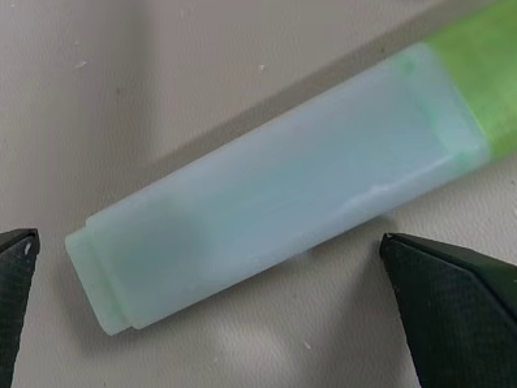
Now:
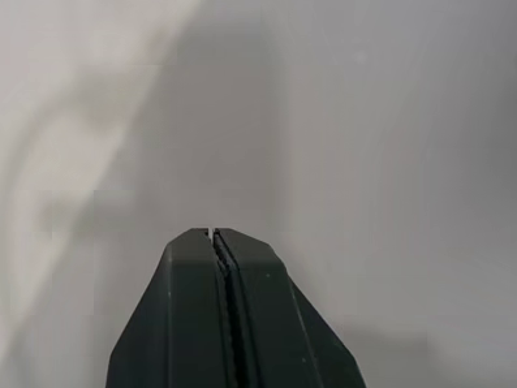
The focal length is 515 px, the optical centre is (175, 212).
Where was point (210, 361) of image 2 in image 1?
on the gripper
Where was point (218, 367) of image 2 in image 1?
on the gripper
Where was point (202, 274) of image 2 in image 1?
on the gripper
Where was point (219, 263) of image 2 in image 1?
on the gripper
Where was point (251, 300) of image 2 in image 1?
on the gripper
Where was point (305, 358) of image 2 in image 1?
on the gripper
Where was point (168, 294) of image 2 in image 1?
on the gripper
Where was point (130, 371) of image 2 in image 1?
on the gripper
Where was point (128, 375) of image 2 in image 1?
on the gripper
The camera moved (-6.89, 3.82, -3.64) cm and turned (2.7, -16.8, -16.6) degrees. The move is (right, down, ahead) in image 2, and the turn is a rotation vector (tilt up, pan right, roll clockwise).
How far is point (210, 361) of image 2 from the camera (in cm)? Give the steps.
In image 1: it moves with the camera, so can't triangulate
Depth by eye: about 6.2 cm
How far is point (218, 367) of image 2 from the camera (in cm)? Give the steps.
In image 1: it moves with the camera, so can't triangulate
Depth by eye: about 6.1 cm
